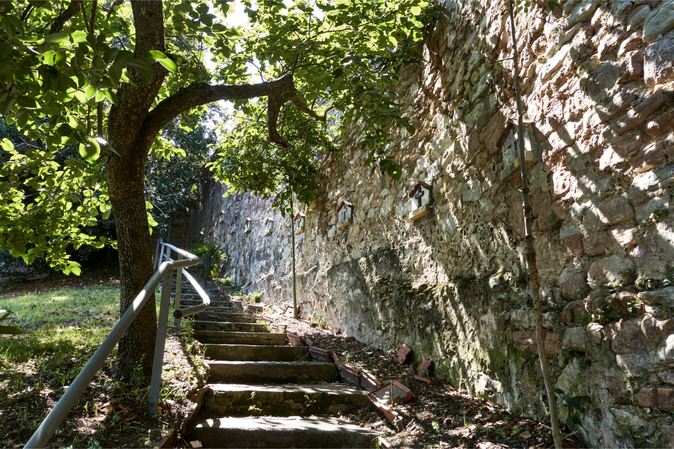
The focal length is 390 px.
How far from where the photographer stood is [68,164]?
2016 millimetres

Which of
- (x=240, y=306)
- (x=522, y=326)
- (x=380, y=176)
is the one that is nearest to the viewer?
(x=522, y=326)

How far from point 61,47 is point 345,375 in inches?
102

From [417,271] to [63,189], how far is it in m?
2.82

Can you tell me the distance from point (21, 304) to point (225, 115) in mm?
4202

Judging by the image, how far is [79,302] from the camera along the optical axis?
5.27 meters

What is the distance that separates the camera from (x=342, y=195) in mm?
4801

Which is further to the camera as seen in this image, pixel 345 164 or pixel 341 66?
pixel 345 164

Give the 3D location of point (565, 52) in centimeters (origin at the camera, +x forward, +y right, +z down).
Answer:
(193, 113, -85)

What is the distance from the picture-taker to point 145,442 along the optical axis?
5.59 ft

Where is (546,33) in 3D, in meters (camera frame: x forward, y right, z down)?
(2.08, 1.11, -1.01)

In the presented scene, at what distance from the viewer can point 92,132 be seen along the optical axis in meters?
2.84

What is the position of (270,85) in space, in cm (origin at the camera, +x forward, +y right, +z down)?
(309, -53, -110)

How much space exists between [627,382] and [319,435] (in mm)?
1429

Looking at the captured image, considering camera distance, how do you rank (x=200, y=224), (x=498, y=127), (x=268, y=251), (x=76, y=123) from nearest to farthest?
(x=76, y=123)
(x=498, y=127)
(x=268, y=251)
(x=200, y=224)

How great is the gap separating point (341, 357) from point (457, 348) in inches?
46.6

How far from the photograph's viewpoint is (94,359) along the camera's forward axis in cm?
139

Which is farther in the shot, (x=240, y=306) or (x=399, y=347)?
(x=240, y=306)

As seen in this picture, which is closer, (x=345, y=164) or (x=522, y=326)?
(x=522, y=326)

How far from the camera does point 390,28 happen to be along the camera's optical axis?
3135mm

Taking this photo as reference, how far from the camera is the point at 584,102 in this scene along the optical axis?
1802 mm

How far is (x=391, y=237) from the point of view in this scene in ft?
11.8

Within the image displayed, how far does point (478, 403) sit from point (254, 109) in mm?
3902
